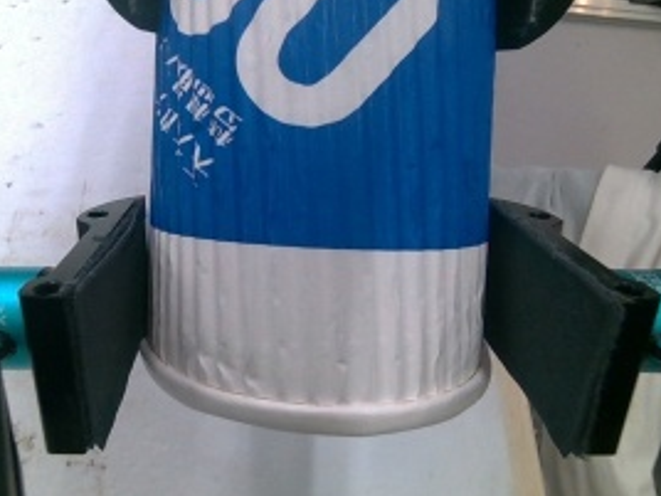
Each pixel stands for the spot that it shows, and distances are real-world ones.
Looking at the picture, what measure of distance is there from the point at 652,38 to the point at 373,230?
1354 millimetres

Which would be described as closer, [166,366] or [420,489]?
[166,366]

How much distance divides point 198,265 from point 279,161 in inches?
0.81

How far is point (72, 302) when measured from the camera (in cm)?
6.7

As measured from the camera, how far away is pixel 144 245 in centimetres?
9.4

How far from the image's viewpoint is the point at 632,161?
3.459ft

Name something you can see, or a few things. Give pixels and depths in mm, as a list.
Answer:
- cup [321,181]: 76 mm

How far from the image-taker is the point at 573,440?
8.0cm

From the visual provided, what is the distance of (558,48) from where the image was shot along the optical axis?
114.3 centimetres

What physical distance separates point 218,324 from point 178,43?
0.141 feet

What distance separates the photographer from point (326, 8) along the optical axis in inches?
2.87

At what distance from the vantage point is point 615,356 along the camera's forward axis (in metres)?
0.074

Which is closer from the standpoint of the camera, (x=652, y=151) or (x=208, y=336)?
(x=208, y=336)

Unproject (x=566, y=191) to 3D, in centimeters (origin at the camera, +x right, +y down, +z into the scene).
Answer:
(14.1, -3.5, 34.4)

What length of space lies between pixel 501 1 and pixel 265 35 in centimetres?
4.0

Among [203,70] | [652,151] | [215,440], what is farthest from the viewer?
[652,151]

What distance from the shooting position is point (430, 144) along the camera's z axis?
0.079 m

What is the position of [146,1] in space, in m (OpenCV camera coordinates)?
(-0.030, -0.041, 0.083)
